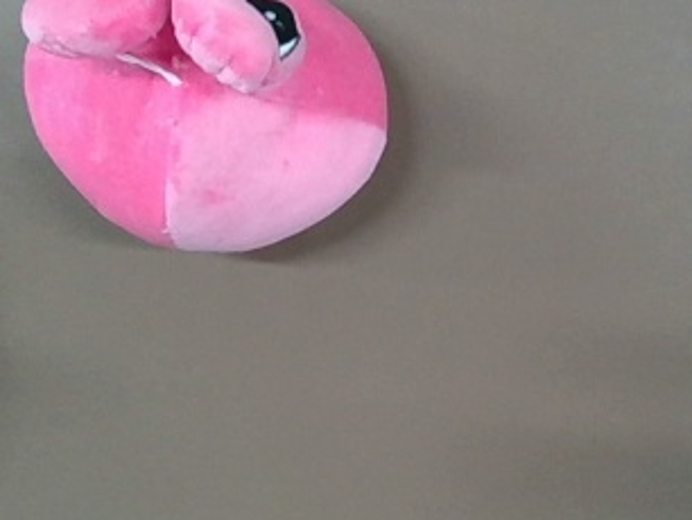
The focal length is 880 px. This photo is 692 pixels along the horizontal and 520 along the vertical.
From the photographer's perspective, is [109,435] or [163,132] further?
[109,435]

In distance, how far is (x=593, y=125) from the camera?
0.520 meters

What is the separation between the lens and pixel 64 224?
0.560m

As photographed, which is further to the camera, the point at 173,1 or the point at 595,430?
the point at 595,430

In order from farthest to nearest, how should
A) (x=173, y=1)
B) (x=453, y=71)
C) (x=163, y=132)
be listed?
(x=453, y=71) → (x=163, y=132) → (x=173, y=1)

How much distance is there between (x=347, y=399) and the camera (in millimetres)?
562

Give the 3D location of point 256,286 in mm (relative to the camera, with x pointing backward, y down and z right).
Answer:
(-555, 16, -55)

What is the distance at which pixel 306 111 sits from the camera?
0.435 m

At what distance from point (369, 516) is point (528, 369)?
14.2cm

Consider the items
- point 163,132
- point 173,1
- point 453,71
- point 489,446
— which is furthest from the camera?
point 489,446

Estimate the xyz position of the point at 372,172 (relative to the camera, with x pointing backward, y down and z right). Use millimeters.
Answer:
(-491, -49, 15)

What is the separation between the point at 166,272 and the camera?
0.559 meters

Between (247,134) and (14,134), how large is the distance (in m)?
0.208

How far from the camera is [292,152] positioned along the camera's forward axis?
0.437 meters

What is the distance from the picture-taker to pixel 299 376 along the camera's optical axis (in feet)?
1.844

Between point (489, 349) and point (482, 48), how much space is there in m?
0.185

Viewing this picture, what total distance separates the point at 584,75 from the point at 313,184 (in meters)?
0.185

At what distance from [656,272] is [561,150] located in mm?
97

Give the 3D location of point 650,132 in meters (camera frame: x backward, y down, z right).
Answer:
(-0.517, -0.077, 0.184)

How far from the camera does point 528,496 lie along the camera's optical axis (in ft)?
1.841

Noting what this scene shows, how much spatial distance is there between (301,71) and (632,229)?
9.13 inches

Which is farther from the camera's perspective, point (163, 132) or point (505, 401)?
point (505, 401)

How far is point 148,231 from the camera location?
455mm
